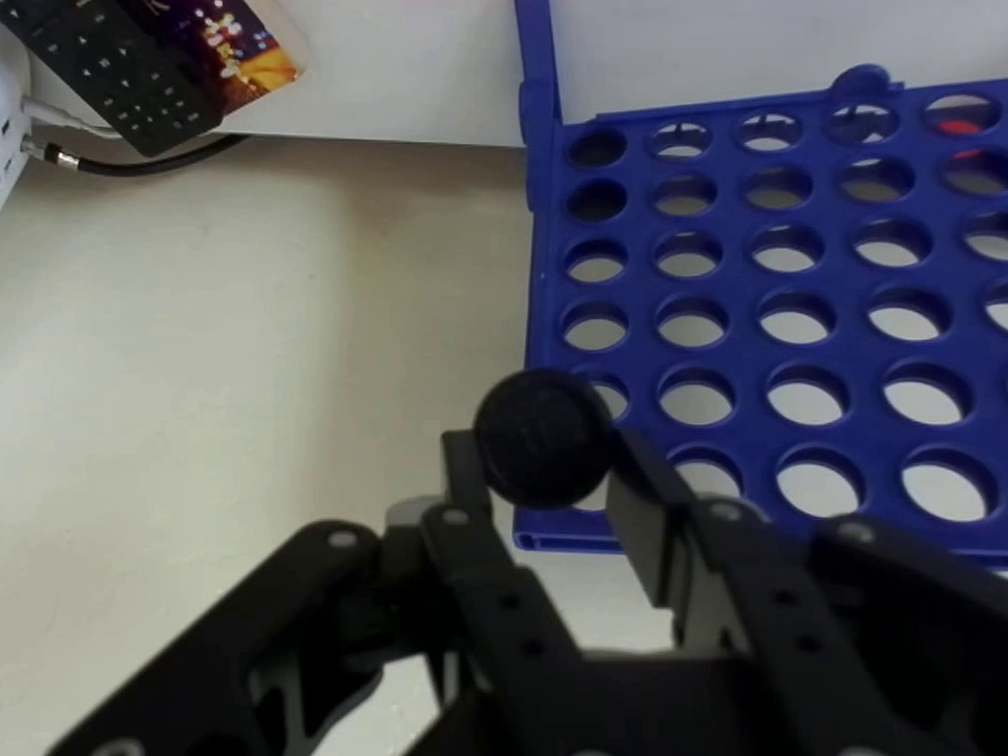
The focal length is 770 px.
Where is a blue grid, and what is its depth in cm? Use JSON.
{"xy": [738, 252], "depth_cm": 28.5}
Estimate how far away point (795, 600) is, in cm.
9.7
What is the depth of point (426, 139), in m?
0.42
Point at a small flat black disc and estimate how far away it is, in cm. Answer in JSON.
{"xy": [542, 436], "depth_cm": 16.8}
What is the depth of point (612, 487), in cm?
17.0
